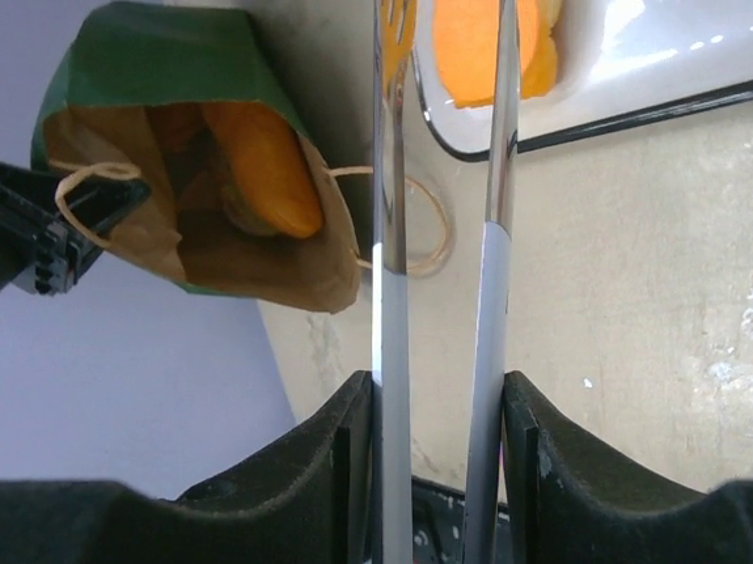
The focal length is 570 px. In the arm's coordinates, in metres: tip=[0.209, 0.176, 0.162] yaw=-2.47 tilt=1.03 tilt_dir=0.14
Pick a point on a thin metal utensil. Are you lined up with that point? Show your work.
Thin metal utensil: pixel (482, 471)
Going straight down, the gripper lands at: (746, 268)
Error right in the image ≈ 0.029 m (as if seen from straight overhead; perspective puts the point's pixel left of the landing spot)
Error up in the image ≈ -0.007 m
Image right, in the arm's axes = (cos(yaw), sin(yaw)) = (cos(-2.47), sin(-2.47)) = (-0.783, -0.622)
Image up, in the arm's axes = (-sin(yaw), cos(yaw)) = (0.622, -0.783)
Move = error right × image right + error up × image up = 0.029 × (-0.783, -0.622) + (-0.007) × (0.622, -0.783) = (-0.027, -0.013) m
Target = tip + move = (0.209, 0.176) + (-0.027, -0.013) = (0.182, 0.163) m
Length of the move = √((-0.027)² + (-0.013)²) = 0.030 m
Lined up (within 0.02 m)? 0.030 ≥ 0.02, so no
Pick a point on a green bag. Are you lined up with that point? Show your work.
Green bag: pixel (155, 55)
Going straight down, the gripper lands at: (746, 268)
Error right in the image ≈ -0.343 m
Error up in the image ≈ 0.077 m
Image right, in the arm's axes = (cos(yaw), sin(yaw)) = (cos(-2.47), sin(-2.47)) = (-0.783, -0.622)
Image up, in the arm's axes = (-sin(yaw), cos(yaw)) = (0.622, -0.783)
Move = error right × image right + error up × image up = -0.343 × (-0.783, -0.622) + 0.077 × (0.622, -0.783) = (0.316, 0.153) m
Target = tip + move = (0.209, 0.176) + (0.316, 0.153) = (0.525, 0.329) m
Length of the move = √(0.316² + 0.153²) = 0.351 m
Lined up (within 0.02 m)? 0.351 ≥ 0.02, so no
